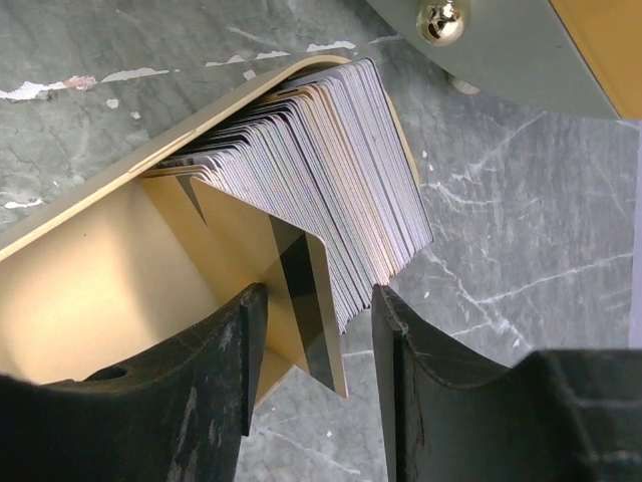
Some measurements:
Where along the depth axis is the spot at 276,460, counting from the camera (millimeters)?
240

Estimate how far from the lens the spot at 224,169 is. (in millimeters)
131

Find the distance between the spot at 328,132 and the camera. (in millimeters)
151

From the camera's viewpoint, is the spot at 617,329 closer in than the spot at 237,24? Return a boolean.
False

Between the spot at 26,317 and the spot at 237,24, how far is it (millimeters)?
142

